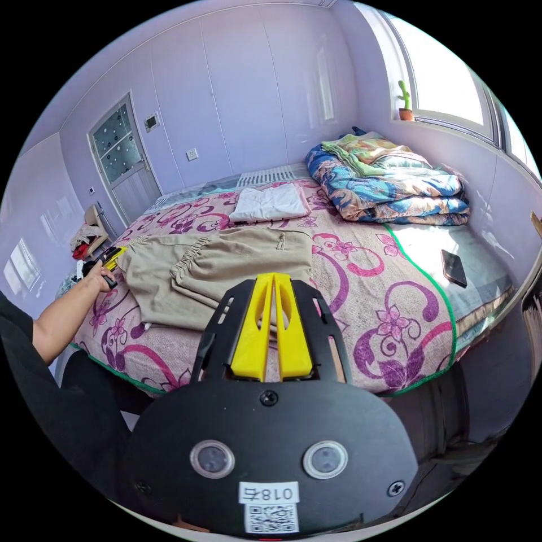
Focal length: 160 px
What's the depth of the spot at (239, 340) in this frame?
0.071 m

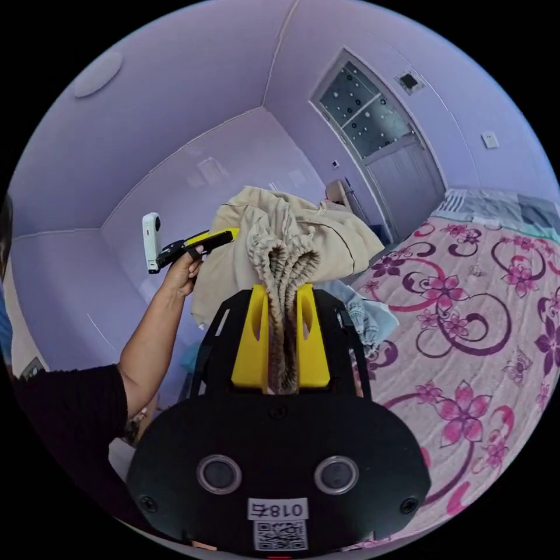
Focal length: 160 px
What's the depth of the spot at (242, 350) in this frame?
0.071 m

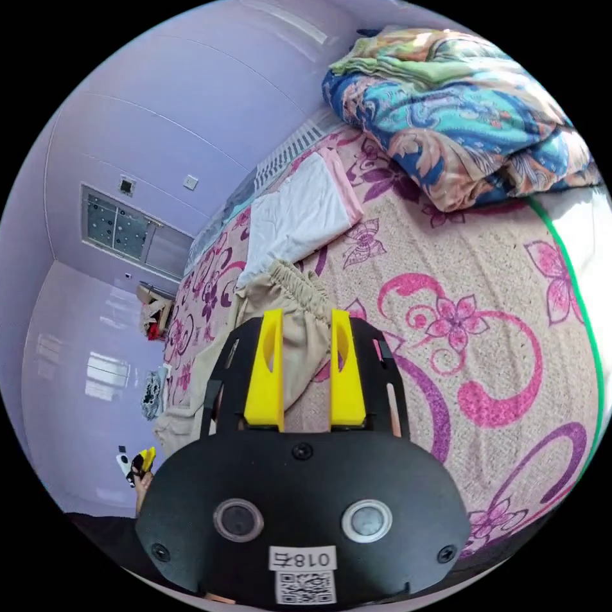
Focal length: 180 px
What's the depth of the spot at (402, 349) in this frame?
0.155 m

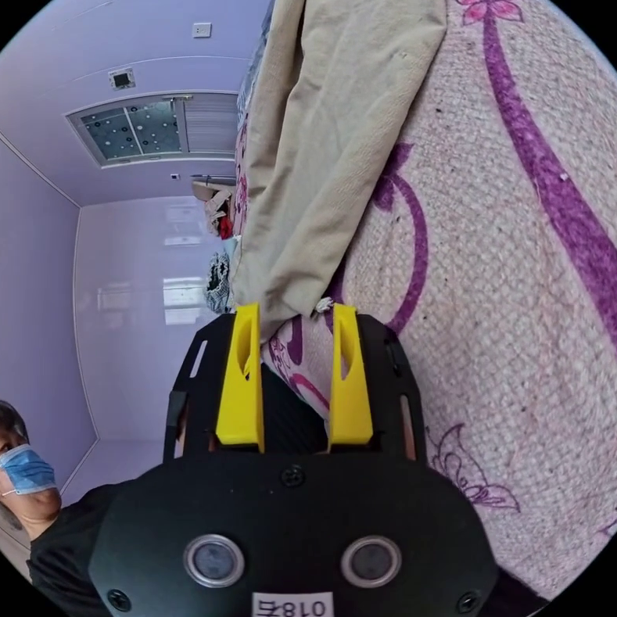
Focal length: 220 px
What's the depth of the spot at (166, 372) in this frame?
1.894 m

